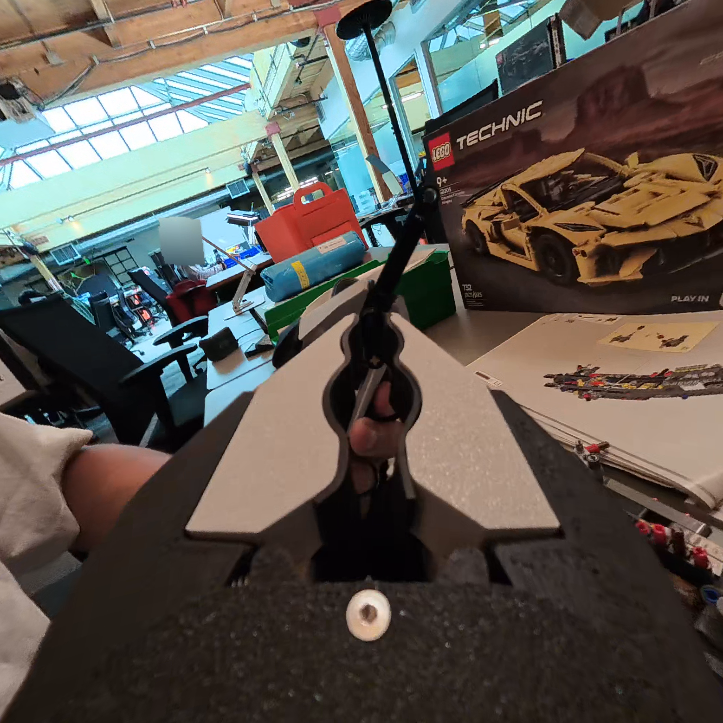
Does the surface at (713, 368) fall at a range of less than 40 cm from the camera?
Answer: yes
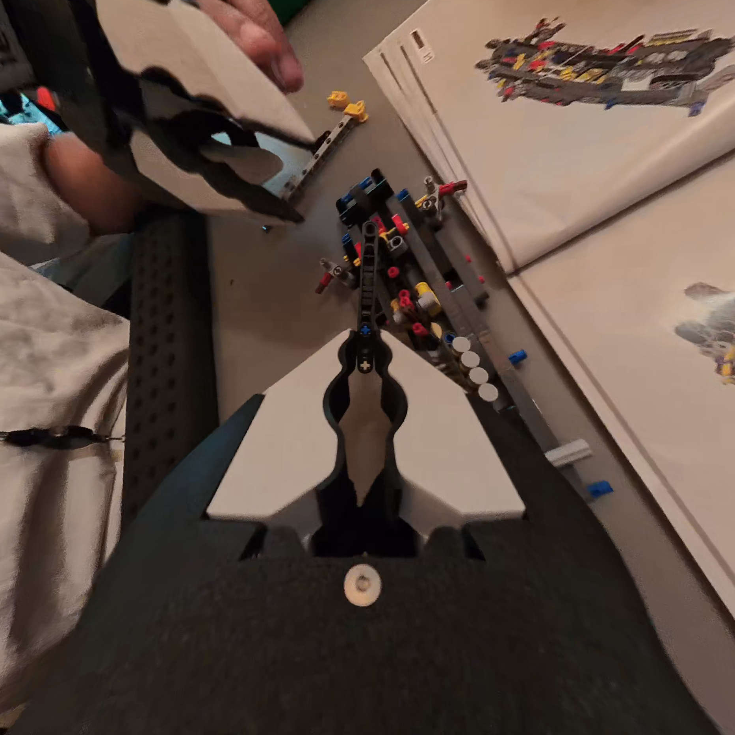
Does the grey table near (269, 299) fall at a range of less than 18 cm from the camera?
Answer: no
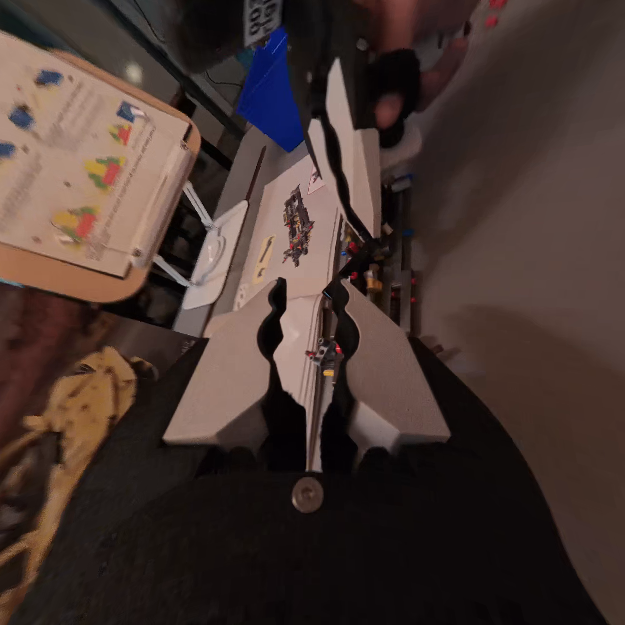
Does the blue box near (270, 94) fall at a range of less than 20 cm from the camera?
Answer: no
